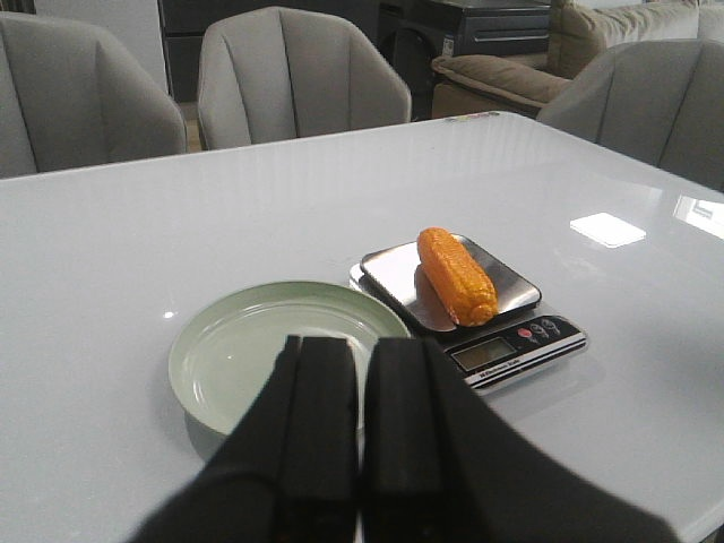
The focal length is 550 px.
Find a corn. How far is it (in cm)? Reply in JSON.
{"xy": [464, 287], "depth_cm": 46.6}
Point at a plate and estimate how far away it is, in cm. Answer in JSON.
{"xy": [222, 356], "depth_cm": 46.9}
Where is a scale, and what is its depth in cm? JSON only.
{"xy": [518, 344], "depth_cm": 48.3}
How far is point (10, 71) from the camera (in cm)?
100.0
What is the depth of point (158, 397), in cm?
44.0
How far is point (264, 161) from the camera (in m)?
0.886
